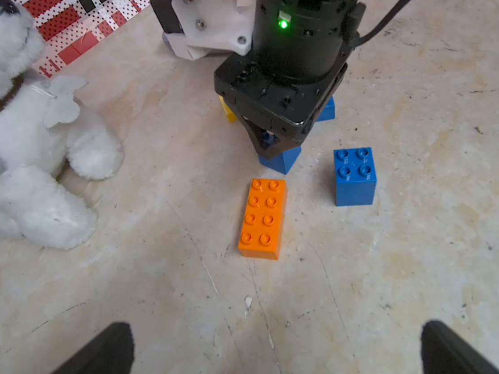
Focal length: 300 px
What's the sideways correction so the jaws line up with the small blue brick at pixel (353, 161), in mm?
right: 67
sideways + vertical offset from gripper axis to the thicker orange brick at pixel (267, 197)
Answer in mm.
left: 5 / down: 55
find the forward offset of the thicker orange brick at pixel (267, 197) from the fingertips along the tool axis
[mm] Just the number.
165
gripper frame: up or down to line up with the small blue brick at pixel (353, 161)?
down
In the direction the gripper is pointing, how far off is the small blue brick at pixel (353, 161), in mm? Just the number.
162
